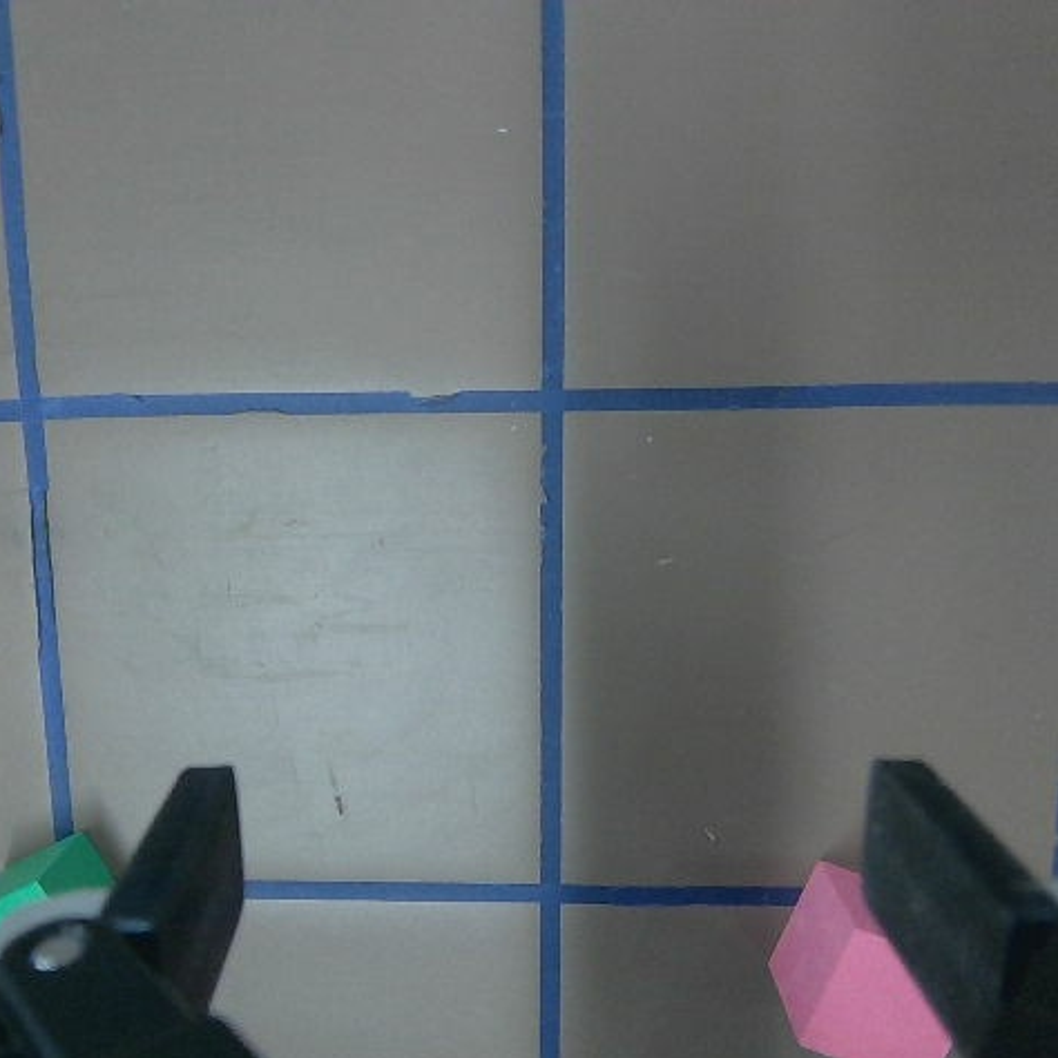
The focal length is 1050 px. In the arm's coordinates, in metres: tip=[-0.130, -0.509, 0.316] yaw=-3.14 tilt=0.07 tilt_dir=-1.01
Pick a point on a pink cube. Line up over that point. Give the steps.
Pink cube: pixel (855, 1005)
Spot straight below the gripper: (543, 513)
Offset right in the image ≈ 0.129 m
Offset up in the image ≈ -0.202 m
Image right, in the arm's axes = (cos(yaw), sin(yaw)) = (cos(-3.14), sin(-3.14)) = (-1.000, -0.002)
Image up, in the arm's axes = (-sin(yaw), cos(yaw)) = (0.002, -1.000)
Move = offset right × image right + offset up × image up = 0.129 × (-1.000, -0.002) + (-0.202) × (0.002, -1.000) = (-0.129, 0.202) m
Goal = tip + move = (-0.130, -0.509) + (-0.129, 0.202) = (-0.259, -0.307) m
Distance to move = √((-0.129)² + 0.202²) = 0.240 m
Lined up to begin with (within 0.02 m)? 0.240 ≥ 0.02, so no
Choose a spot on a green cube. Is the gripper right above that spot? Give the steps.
Green cube: pixel (63, 869)
Spot straight below the gripper: (543, 513)
Offset right in the image ≈ -0.227 m
Offset up in the image ≈ -0.165 m
Image right, in the arm's axes = (cos(yaw), sin(yaw)) = (cos(-3.14), sin(-3.14)) = (-1.000, -0.002)
Image up, in the arm's axes = (-sin(yaw), cos(yaw)) = (0.002, -1.000)
Move = offset right × image right + offset up × image up = -0.227 × (-1.000, -0.002) + (-0.165) × (0.002, -1.000) = (0.227, 0.165) m
Goal = tip + move = (-0.130, -0.509) + (0.227, 0.165) = (0.097, -0.344) m
Distance to move = √(0.227² + 0.165²) = 0.281 m
Lined up (within 0.02 m)? 0.281 ≥ 0.02, so no
